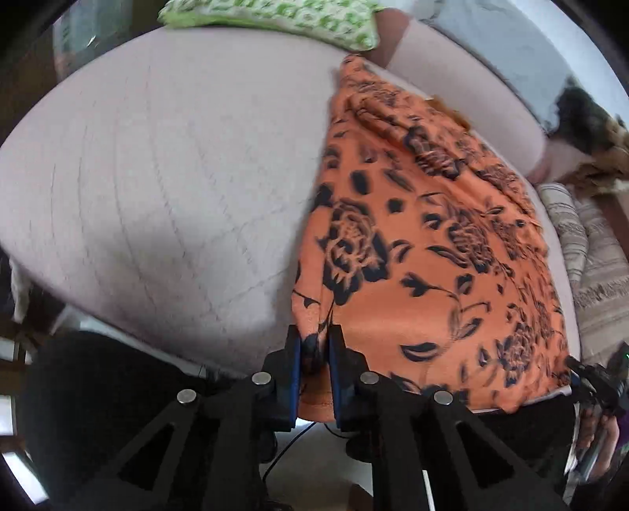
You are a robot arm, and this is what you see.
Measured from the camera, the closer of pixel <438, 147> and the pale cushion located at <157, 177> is the pale cushion located at <157, 177>.
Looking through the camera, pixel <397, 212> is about 17.0 cm away.
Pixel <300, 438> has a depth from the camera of 10.2 cm.
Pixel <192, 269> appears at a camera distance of 11.3 cm.
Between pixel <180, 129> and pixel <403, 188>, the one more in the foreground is pixel <180, 129>.
